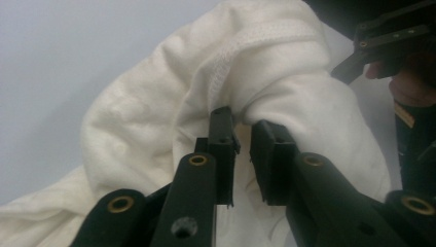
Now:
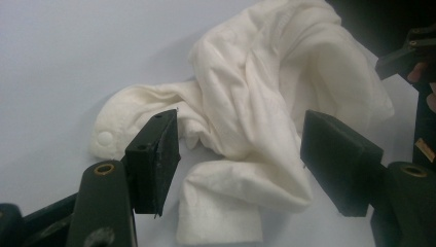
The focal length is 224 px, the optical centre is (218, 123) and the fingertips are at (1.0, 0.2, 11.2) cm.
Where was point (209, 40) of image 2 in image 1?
[96, 124]
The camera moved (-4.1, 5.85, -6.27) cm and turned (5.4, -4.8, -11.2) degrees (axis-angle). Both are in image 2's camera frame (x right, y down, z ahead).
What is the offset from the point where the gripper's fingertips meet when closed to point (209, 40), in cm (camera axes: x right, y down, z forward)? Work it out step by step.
Match in image 1: (96, 124)
Lens distortion: small
Corrected for the turn = (96, 124) rotated by (-5.4, 4.8, 11.2) degrees = (119, 124)
Disparity in x = 119 − 209 = -90 px
Pixels from centre = 119 − 218 = -99 px
Depth = (focal length × move right − pixels from centre × move ahead) ÷ disparity = (224 × (-4.1) − (-99) × (-6.27)) ÷ (-90) = (-918.4 − 620.73) ÷ (-90) = -1539.13 ÷ (-90) = 17.1 cm
Right of the camera = (x − centre x) × depth ÷ focal length = (209 − 218) × 17.1 ÷ 224 = -0.7 cm
Down from the camera = (y − centre y) × depth ÷ focal length = (40 − 123) × 17.1 ÷ 224 = -6.3 cm
From the fingertips = (right, down, depth) − fingertips = (-0.7, -6.3, 17.1) − (1.0, 0.2, 11.2) = (-1.7, -6.5, 5.9) cm
Between the fingers? no
